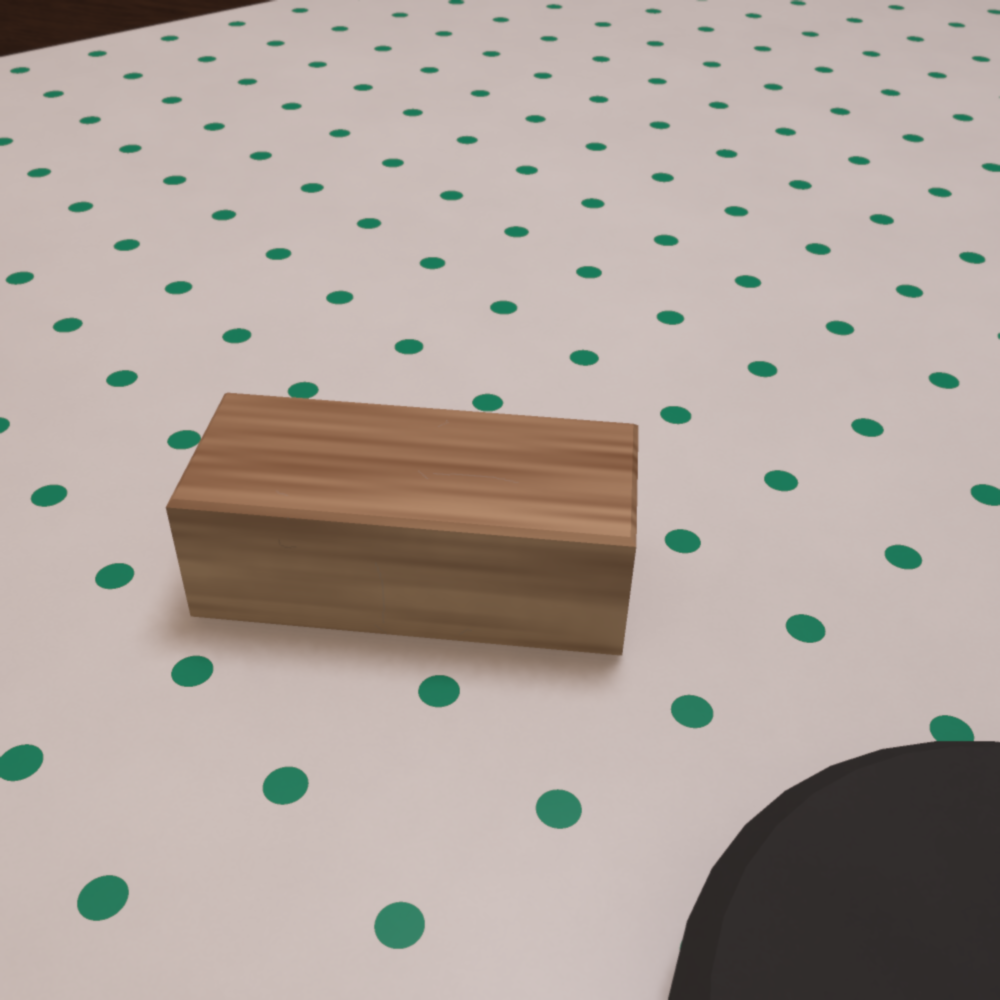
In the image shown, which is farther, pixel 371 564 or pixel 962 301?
pixel 962 301

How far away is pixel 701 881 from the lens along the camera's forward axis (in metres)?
0.19

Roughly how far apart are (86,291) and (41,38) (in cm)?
316.8

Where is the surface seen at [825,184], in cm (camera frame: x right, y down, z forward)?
(11.8, -11.4, 40.3)

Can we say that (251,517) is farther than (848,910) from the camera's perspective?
Yes

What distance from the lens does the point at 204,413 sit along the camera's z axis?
28.9cm

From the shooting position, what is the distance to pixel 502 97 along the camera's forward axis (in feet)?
1.52

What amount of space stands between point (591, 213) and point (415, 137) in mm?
90

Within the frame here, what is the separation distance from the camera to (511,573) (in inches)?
8.43

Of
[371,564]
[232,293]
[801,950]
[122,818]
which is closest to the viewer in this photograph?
[801,950]

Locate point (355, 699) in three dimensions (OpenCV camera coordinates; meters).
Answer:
(-0.028, 0.039, 0.217)

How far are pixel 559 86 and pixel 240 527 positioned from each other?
326 mm

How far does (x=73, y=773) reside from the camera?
203mm

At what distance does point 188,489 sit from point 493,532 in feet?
0.20

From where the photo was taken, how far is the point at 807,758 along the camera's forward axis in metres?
0.21

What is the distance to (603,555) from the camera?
0.685 feet

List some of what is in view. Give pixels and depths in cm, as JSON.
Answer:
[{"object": "block", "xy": [411, 522], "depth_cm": 20.9}]

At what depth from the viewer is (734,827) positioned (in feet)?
0.65
